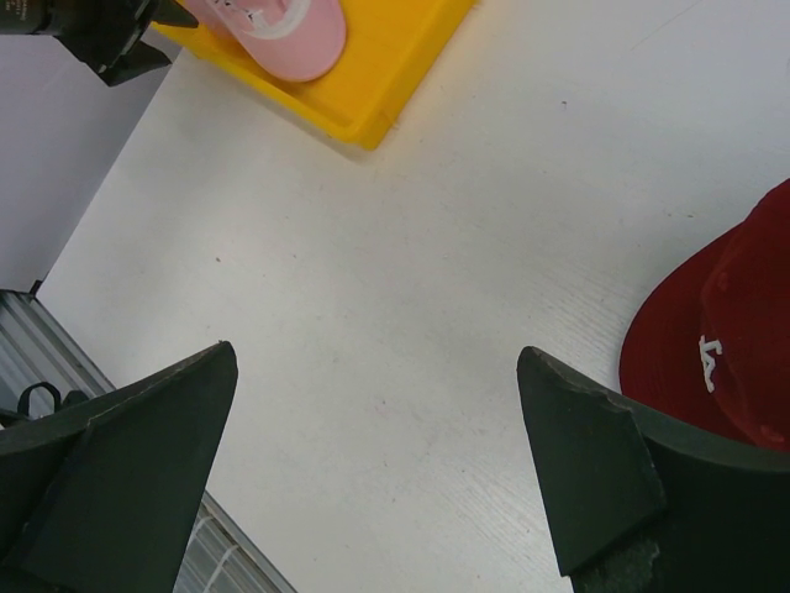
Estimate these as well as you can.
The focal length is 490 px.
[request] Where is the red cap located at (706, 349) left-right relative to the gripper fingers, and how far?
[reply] Right 17.5 centimeters
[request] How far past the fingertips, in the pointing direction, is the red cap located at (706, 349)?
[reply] ~6.5 centimeters
